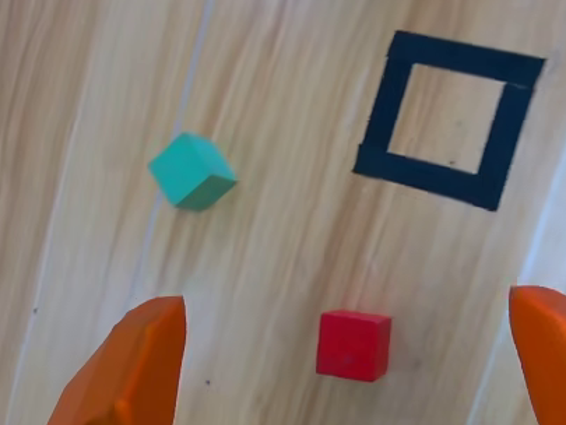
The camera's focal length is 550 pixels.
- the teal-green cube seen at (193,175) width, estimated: 5.2 centimeters.
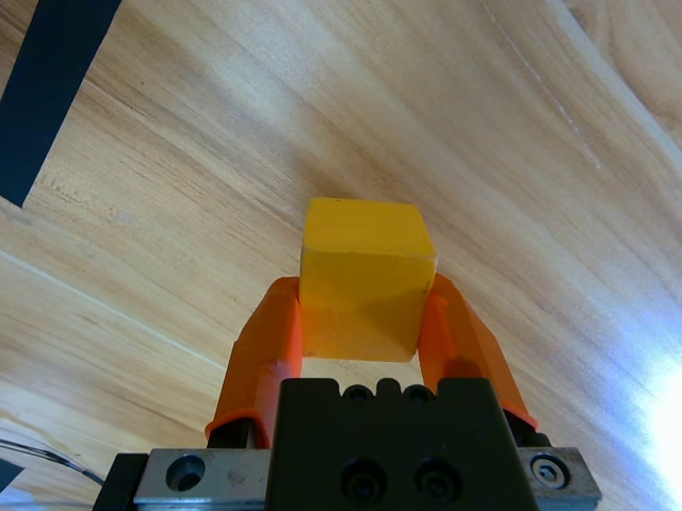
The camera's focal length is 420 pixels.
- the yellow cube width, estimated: 3.9 centimeters.
